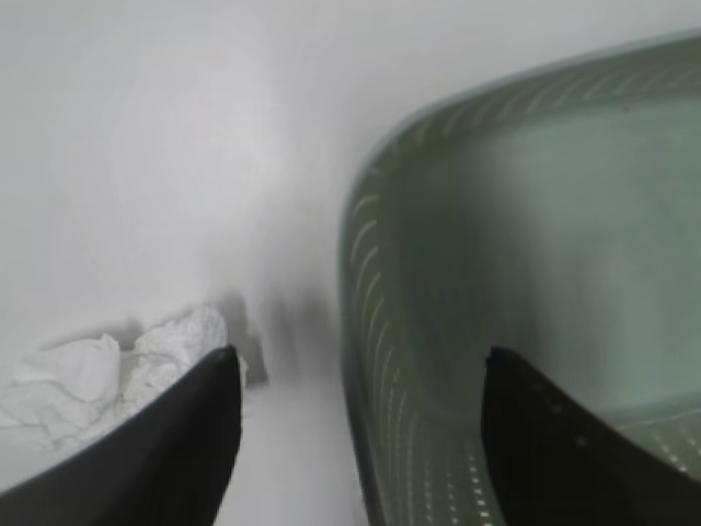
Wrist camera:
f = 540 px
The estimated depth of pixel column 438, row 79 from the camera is 20cm.
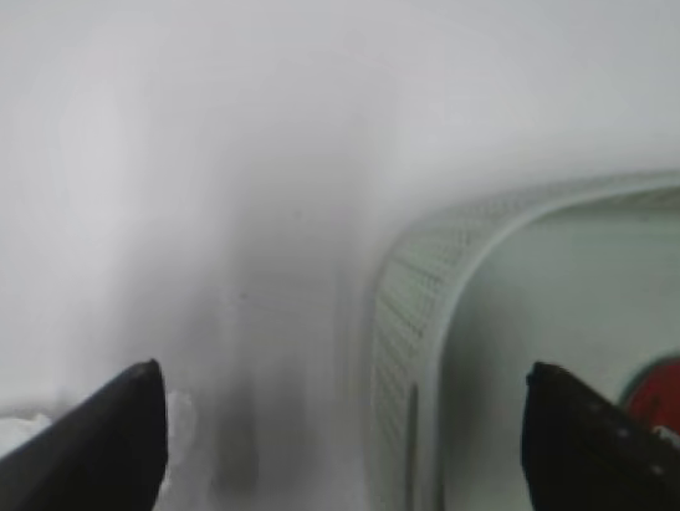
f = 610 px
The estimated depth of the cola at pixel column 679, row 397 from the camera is 21cm.
